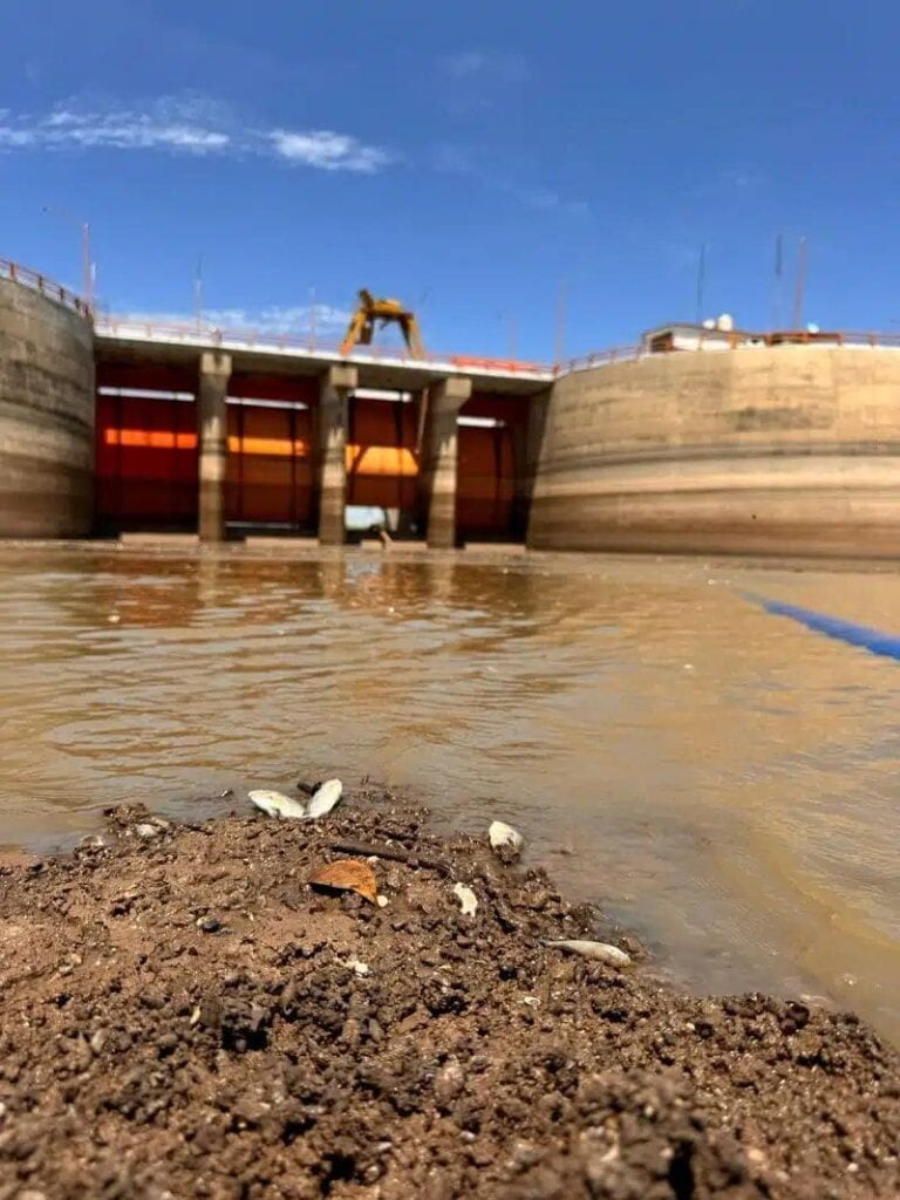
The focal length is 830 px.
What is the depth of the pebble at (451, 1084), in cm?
198.5
